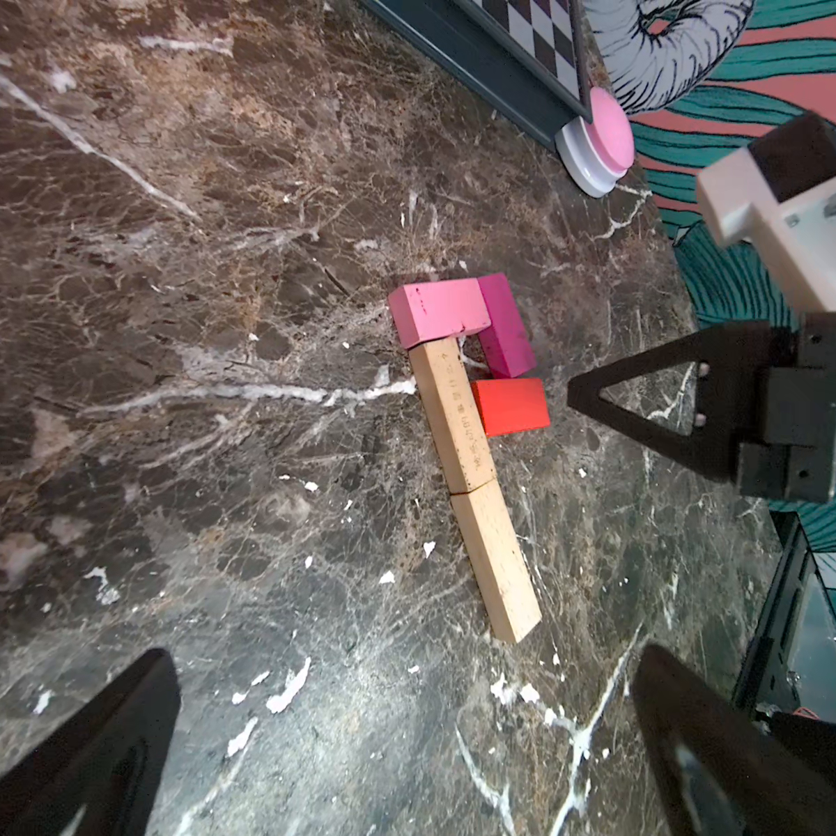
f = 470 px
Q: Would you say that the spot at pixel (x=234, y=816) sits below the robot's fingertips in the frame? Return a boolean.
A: true
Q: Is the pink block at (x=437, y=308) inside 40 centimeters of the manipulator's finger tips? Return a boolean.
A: true
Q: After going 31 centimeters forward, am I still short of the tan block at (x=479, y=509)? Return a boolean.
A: false
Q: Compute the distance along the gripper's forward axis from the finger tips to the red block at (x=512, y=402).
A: 7.1 inches
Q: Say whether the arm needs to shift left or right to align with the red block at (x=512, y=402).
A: right
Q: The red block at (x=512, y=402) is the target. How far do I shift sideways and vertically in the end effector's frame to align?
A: right 2.6 inches / down 1.3 inches
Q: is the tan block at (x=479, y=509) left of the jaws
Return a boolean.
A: false
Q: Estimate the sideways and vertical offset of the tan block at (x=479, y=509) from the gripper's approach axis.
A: right 1.6 inches / down 2.6 inches
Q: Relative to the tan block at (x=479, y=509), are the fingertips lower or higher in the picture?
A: lower
